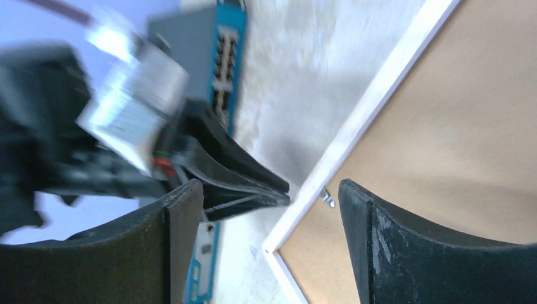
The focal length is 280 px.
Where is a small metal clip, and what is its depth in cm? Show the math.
Location: (327, 197)
Edge pixels: (321, 190), (334, 207)
Apparent span = sqrt((334 - 321)^2 + (207 - 190)^2) = 21 px
True span: about 1.9 cm
Depth = focal length * true span / apparent span = 280 * 1.9 / 21 = 25.3 cm
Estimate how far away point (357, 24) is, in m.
0.22
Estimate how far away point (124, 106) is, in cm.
14.4
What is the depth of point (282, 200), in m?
0.25
